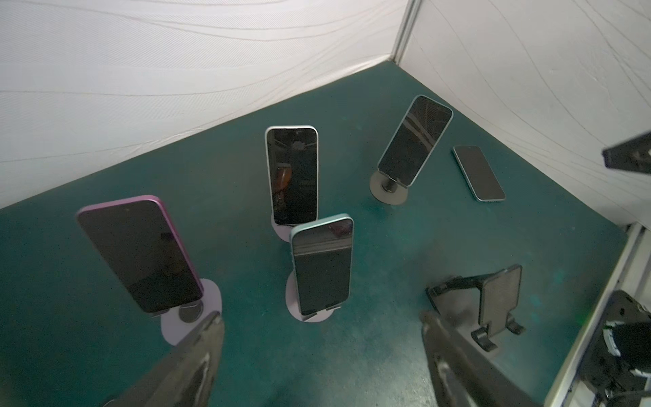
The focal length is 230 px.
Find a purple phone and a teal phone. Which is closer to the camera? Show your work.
Purple phone: at (139, 253), depth ≈ 23.6 cm
Teal phone: at (322, 264), depth ≈ 26.1 cm
Depths: 23.6 < 26.1
Closer: purple phone
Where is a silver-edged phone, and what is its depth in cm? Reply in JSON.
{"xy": [292, 176], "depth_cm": 32.7}
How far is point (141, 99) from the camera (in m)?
0.411
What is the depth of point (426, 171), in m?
0.519
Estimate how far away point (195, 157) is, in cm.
47.2
